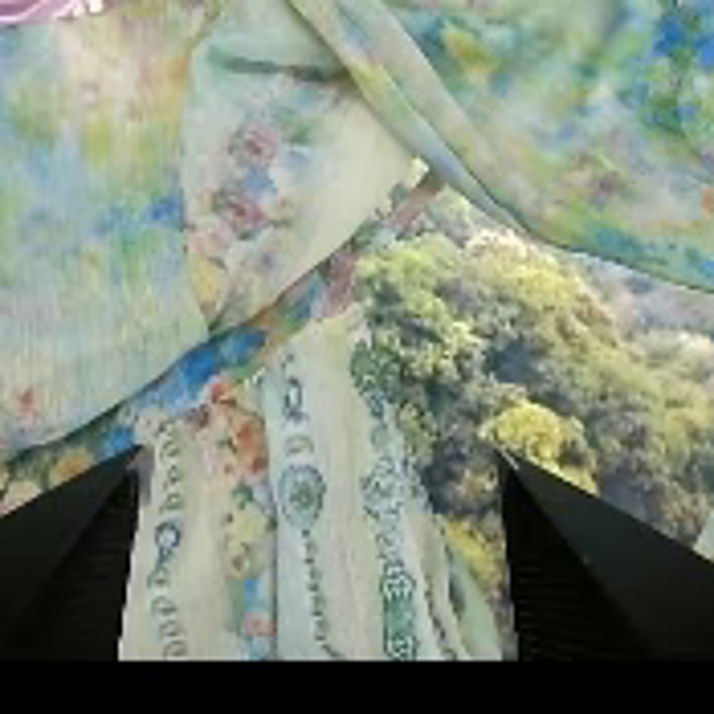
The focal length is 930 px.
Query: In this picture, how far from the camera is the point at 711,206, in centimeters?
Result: Maybe 38.1 cm.
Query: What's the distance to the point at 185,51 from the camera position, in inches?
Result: That's 15.2 in.
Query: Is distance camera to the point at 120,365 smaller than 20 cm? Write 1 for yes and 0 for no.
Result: 0
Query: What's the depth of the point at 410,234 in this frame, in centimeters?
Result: Roughly 38.0 cm.
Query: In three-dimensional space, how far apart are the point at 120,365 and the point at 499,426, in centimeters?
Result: Approximately 15.5 cm.
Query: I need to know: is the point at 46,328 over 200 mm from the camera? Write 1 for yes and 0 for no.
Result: 1
